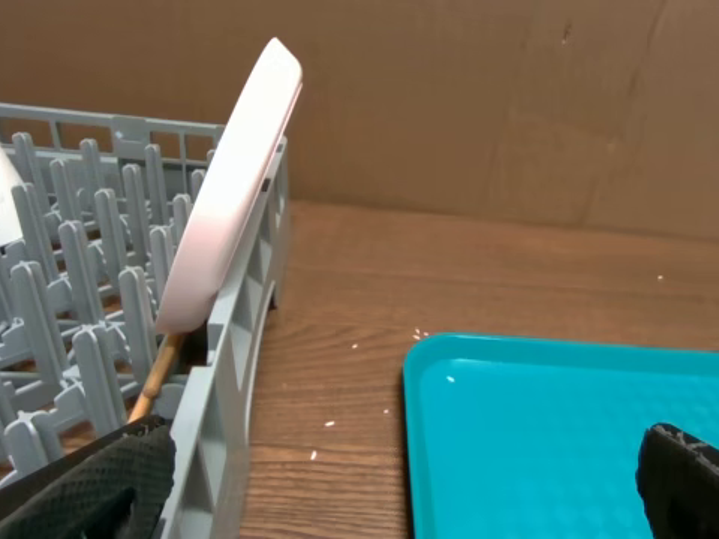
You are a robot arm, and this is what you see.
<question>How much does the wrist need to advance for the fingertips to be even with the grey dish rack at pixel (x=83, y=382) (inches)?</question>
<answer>4.4</answer>
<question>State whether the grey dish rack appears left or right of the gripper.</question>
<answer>left</answer>
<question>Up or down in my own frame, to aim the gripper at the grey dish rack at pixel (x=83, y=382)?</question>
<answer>down</answer>
